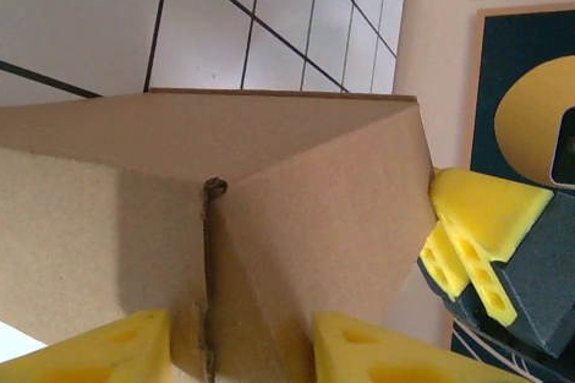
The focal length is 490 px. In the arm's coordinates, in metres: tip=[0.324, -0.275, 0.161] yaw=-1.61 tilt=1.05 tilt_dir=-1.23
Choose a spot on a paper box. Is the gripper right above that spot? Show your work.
Paper box: pixel (147, 214)
Going straight down, the gripper lands at: (124, 299)
Offset right in the picture ≈ -0.007 m, ignoring height (the point only appears right of the landing spot because of the viewpoint)
Offset up in the picture ≈ 0.023 m
Picture right, in the arm's axes = (cos(yaw), sin(yaw)) = (cos(-1.61), sin(-1.61)) = (-0.039, -0.999)
Picture up, in the arm's axes = (-sin(yaw), cos(yaw)) = (0.999, -0.039)
Move = offset right * picture right + offset up * picture up = -0.007 * (-0.039, -0.999) + 0.023 * (0.999, -0.039) = (0.023, 0.006) m
Goal = tip + move = (0.324, -0.275) + (0.023, 0.006) = (0.347, -0.269) m
Length of the move = sqrt(0.023^2 + 0.006^2) = 0.024 m
Lined up (within 0.02 m)? 0.024 >= 0.02, so no
